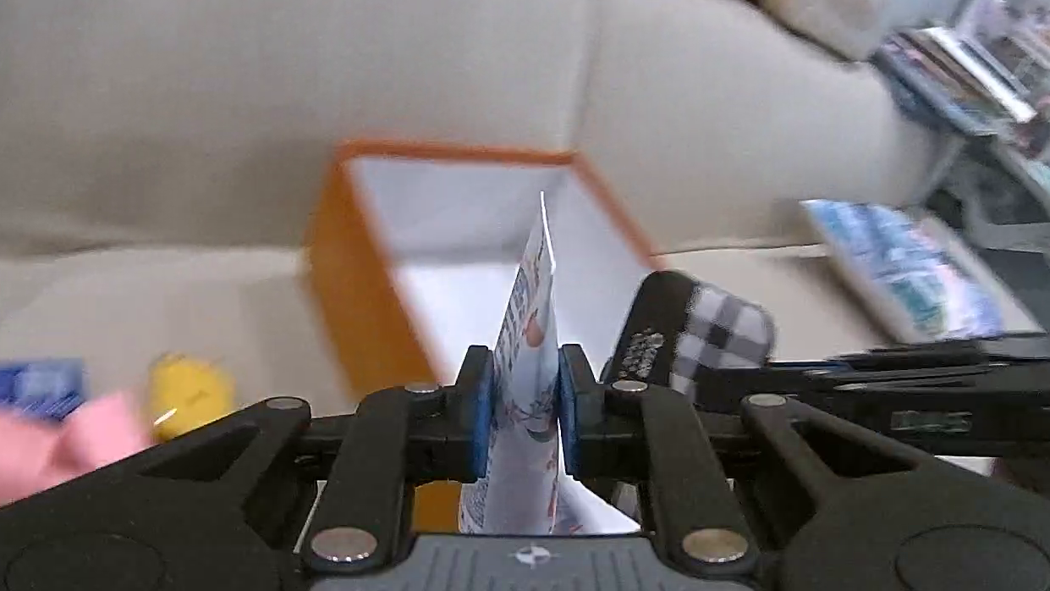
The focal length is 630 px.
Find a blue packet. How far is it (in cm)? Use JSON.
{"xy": [37, 387], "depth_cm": 26.7}
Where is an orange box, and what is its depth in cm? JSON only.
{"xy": [418, 234], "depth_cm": 49.2}
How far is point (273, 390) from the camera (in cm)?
36.6
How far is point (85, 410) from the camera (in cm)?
25.5
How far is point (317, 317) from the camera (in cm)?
42.9
